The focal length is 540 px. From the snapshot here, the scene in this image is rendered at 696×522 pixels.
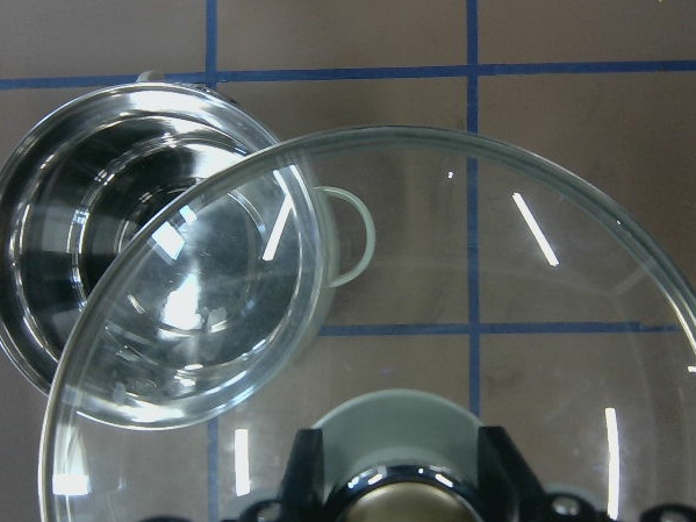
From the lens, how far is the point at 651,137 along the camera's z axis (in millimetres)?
479

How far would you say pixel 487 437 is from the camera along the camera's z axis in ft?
0.481

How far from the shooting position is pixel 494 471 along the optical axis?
0.447 ft

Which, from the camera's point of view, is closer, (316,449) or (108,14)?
(316,449)

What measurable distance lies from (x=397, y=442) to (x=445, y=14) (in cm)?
44.4

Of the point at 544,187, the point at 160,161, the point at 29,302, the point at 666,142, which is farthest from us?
the point at 666,142

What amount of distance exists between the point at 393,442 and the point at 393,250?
0.347 meters

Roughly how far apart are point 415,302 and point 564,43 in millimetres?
273

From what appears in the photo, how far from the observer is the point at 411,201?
1.599 feet

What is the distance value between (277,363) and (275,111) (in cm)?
26.8

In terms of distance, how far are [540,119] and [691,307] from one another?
0.340 m

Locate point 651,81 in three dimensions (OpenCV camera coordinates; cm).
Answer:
(27.6, -16.3, 47.8)

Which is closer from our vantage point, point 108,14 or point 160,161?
point 160,161

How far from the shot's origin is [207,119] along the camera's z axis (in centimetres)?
37.9

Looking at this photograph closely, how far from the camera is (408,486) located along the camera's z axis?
5.17 inches

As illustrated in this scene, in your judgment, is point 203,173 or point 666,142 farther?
point 666,142

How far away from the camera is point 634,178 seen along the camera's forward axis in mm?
481

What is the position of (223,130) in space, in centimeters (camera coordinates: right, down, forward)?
(-8.8, -9.3, 38.4)

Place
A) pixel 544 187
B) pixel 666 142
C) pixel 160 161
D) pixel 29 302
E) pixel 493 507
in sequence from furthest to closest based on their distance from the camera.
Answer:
pixel 666 142 > pixel 160 161 > pixel 29 302 > pixel 544 187 > pixel 493 507

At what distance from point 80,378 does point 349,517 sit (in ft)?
0.380

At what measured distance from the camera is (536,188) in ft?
0.633

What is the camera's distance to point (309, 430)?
0.154 metres

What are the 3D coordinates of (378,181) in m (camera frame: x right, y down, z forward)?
(0.028, -0.072, 0.490)
